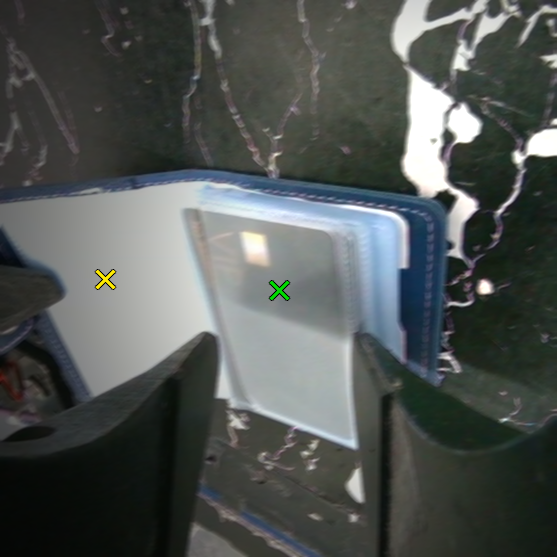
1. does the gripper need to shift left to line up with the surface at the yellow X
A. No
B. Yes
B
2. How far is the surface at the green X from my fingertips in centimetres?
1.7 cm
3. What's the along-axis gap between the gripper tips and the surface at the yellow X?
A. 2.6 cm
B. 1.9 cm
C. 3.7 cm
C
